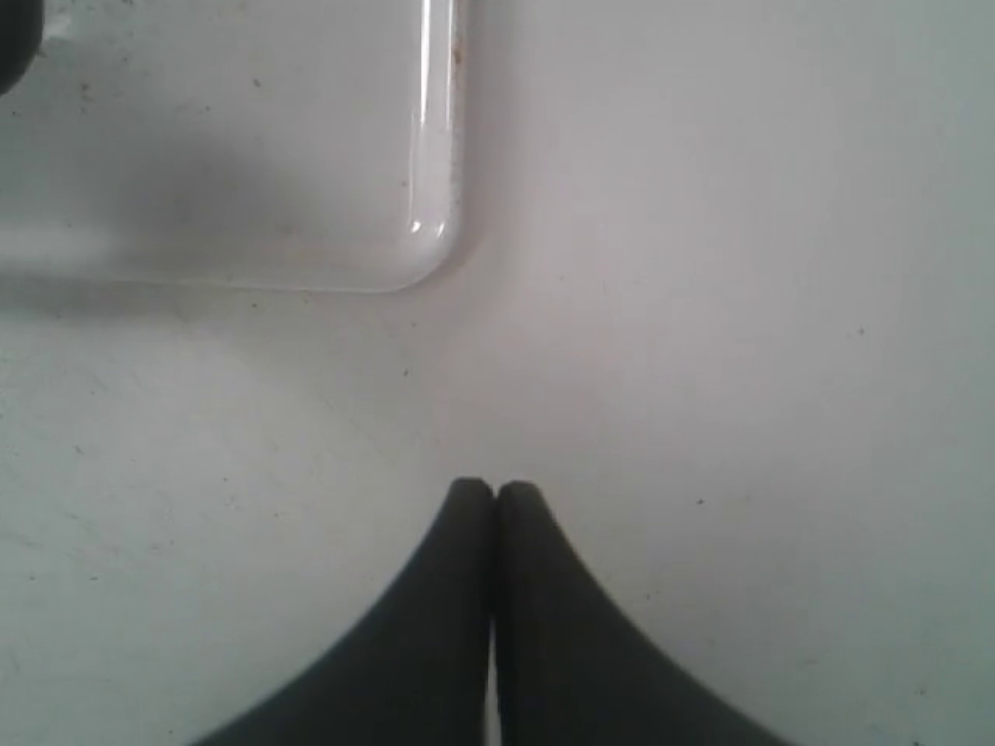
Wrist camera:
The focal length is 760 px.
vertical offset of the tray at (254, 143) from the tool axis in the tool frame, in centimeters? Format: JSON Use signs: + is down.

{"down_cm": -4.2}

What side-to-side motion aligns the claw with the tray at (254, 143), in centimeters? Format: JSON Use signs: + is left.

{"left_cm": 8.3}

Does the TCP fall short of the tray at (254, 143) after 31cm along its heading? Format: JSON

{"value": false}

